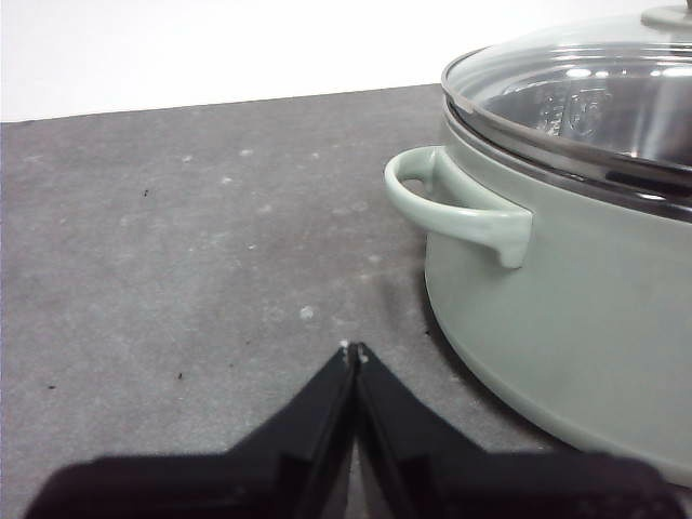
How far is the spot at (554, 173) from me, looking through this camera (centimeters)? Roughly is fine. 17 cm, roughly.
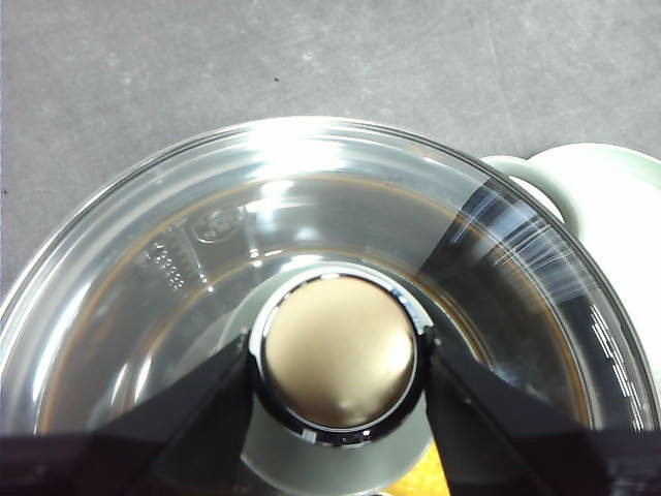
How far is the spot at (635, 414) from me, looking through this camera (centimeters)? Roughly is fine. 17 cm, roughly.
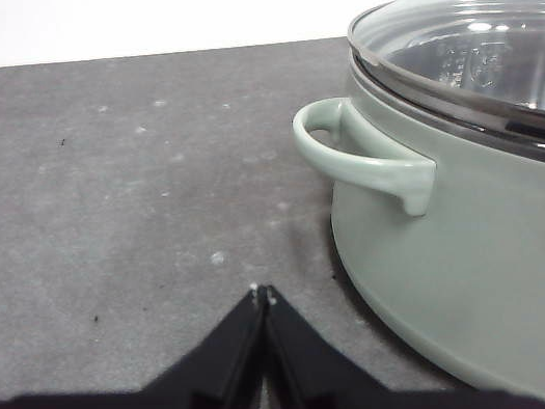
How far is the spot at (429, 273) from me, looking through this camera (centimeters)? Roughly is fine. 20 cm, roughly.
